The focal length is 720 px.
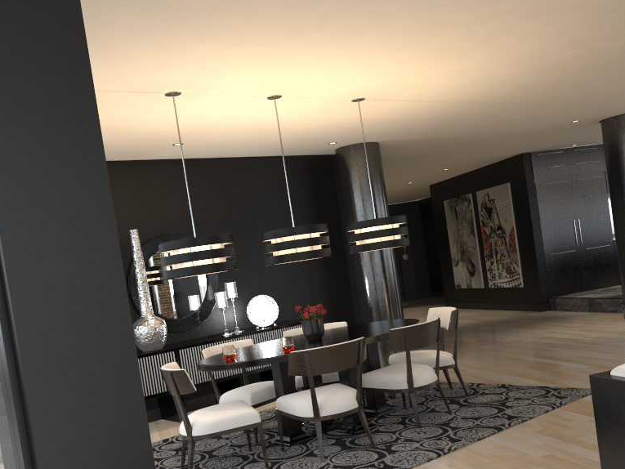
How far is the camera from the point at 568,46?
5.71 meters

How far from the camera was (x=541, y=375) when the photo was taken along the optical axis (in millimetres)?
6838

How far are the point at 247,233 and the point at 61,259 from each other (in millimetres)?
6548

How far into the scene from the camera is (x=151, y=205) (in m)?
7.72

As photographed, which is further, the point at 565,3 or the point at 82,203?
the point at 565,3

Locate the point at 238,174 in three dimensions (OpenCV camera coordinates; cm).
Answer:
(-86, -69, 844)

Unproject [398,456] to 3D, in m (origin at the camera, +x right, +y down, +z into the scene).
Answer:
(0.58, 1.48, 4.72)

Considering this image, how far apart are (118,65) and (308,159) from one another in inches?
187

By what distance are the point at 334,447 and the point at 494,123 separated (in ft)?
16.8

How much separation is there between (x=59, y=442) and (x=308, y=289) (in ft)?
23.3

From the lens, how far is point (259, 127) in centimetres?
700

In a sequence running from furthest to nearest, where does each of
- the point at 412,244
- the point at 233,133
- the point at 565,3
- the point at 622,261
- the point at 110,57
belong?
the point at 412,244
the point at 622,261
the point at 233,133
the point at 565,3
the point at 110,57

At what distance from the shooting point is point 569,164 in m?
12.7

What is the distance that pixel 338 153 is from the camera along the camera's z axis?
29.3 ft

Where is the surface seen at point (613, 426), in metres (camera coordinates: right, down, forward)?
(1.21, 0.77, 2.83)

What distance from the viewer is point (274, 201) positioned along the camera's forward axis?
8.71m

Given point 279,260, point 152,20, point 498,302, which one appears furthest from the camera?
point 498,302

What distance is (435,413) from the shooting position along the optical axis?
582 cm

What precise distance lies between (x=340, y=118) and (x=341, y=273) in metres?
2.64

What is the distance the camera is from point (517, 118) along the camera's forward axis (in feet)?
28.8

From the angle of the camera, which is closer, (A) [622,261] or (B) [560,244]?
(A) [622,261]

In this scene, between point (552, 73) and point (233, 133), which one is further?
point (233, 133)

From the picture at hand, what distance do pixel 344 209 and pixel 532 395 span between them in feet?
12.3
